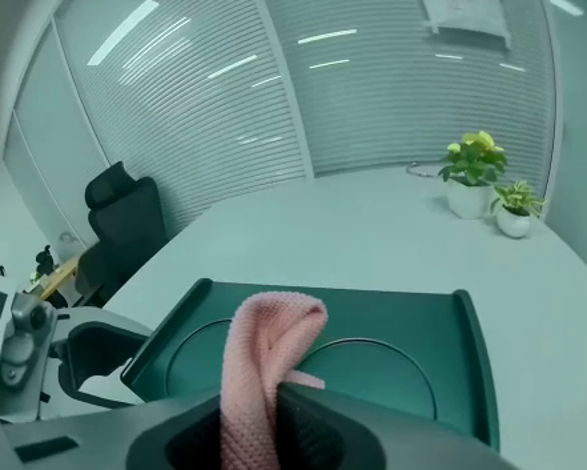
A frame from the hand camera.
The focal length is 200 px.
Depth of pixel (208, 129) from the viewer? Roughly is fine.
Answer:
78cm
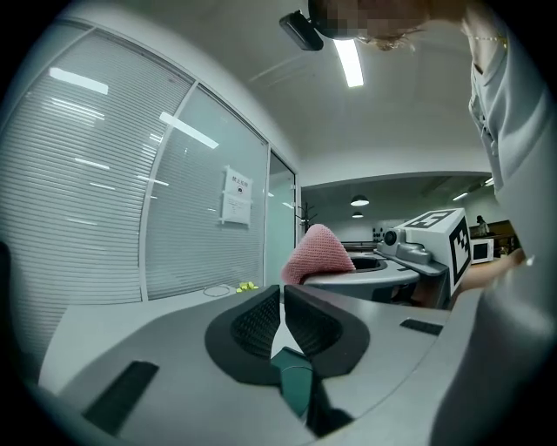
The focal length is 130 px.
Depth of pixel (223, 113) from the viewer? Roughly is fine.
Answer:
92cm
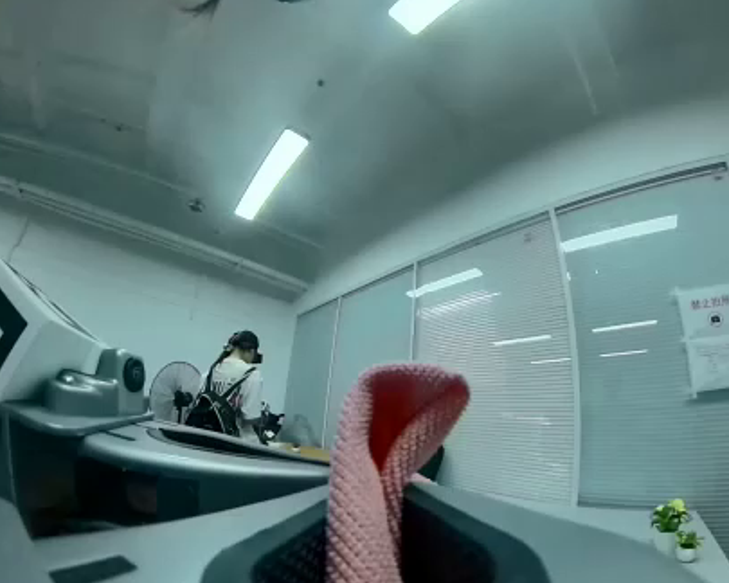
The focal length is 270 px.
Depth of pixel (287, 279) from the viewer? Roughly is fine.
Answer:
319cm
